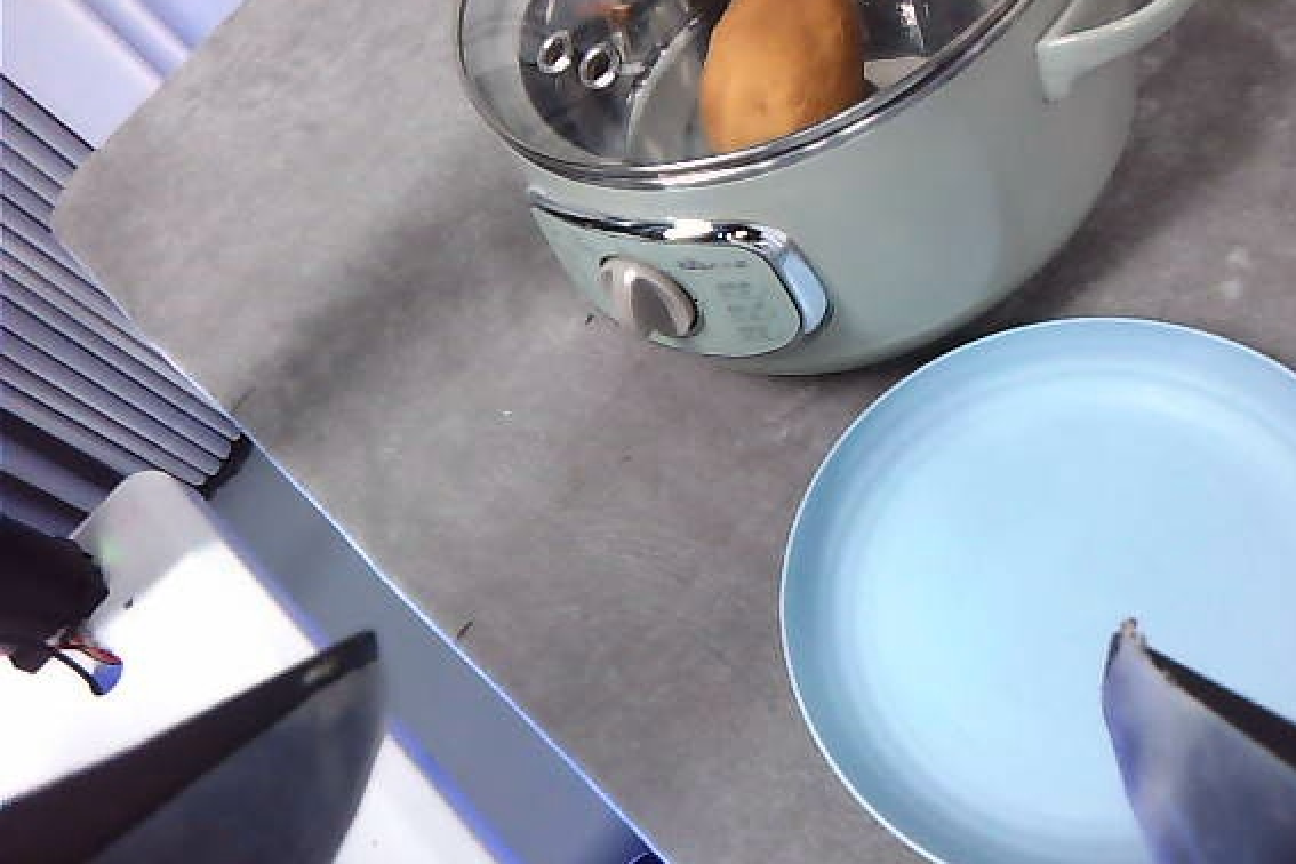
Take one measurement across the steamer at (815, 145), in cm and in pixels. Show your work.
True size: about 22.5 cm
Endpoints: (506, 145), (1123, 145)
Size in the image = 1123 - 506 = 617 px
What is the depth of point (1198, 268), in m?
0.40
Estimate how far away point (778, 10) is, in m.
0.39
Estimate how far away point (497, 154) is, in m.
0.57
